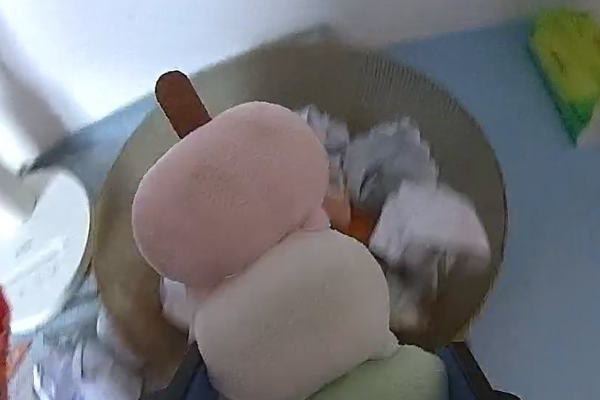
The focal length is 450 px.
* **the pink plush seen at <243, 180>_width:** 3.6 cm
